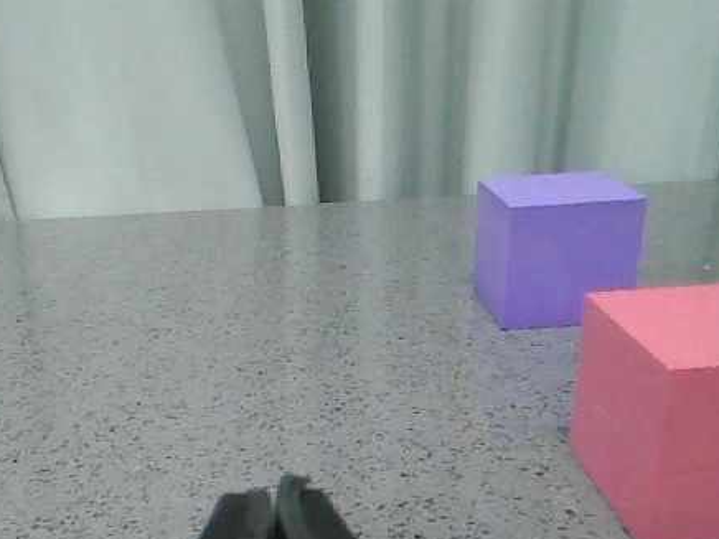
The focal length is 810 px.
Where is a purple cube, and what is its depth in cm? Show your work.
Position in the image: (558, 236)
Edges: (477, 250), (640, 250)
Size in pixels = 640 − 477 = 163 px
Real size ≈ 7.8 cm
Depth = focal length × real size ÷ size in pixels = 810 × 7.8 ÷ 163 = 38.8 cm
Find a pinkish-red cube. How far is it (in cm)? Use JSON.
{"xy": [683, 429], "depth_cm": 21.7}
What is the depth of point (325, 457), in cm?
29.1
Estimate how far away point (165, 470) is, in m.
0.29
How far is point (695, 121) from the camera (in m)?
0.61
